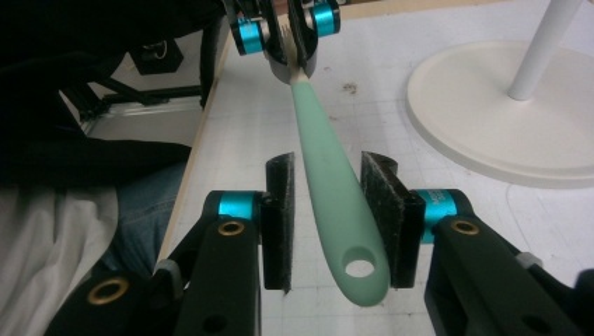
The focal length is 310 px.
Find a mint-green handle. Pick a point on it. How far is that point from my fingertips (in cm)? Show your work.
Where the fingertips would meet: at (321, 190), depth ≈ 11.2 cm
Mint-green handle: at (348, 228), depth ≈ 7.8 cm
Forward = object depth − fingertip depth = 7.8 − 11.2 = -3.4 cm
Right of the fingertips ≈ 0.4 cm
Down from the fingertips ≈ 0.7 cm
Total distance = √(forward² + right² + down²) = √((-3.4)² + 0.4² + 0.7²) = 3.5 cm
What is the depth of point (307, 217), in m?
0.25
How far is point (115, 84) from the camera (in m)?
1.47
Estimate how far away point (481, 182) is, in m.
0.25
